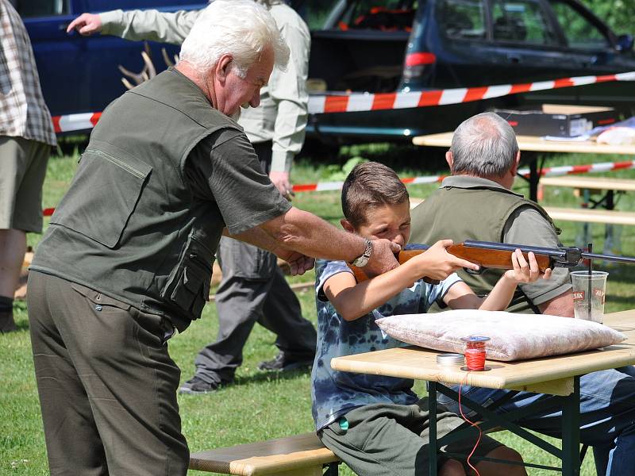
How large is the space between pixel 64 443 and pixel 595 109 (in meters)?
12.0

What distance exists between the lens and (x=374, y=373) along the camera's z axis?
6268 mm

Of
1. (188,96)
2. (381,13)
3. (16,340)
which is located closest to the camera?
(188,96)

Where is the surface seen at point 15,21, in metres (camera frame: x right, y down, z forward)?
(-1.82, -1.30, 13.16)

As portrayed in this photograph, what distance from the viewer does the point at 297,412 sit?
36.4 ft

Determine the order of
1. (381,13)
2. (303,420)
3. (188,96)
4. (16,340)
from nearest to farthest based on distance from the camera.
1. (188,96)
2. (303,420)
3. (16,340)
4. (381,13)

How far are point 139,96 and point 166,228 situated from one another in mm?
457

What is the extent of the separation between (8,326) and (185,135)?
7.43m

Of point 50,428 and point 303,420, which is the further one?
point 303,420

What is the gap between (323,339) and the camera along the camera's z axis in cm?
736

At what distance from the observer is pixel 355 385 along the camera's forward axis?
7097 millimetres

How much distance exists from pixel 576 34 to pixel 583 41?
0.34m

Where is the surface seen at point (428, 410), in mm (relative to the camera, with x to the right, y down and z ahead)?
(359, 560, 7070)

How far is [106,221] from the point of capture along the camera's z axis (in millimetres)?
6233

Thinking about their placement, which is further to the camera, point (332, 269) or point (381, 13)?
point (381, 13)

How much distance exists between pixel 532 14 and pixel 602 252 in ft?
25.3

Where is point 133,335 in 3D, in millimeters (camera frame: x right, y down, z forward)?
(-529, 282, 6276)

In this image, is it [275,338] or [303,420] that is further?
[275,338]

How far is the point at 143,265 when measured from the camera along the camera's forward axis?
20.5 ft

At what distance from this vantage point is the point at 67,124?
16.8m

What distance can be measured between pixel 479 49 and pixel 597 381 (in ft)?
56.9

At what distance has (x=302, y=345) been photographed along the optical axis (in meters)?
12.5

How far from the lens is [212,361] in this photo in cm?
1172
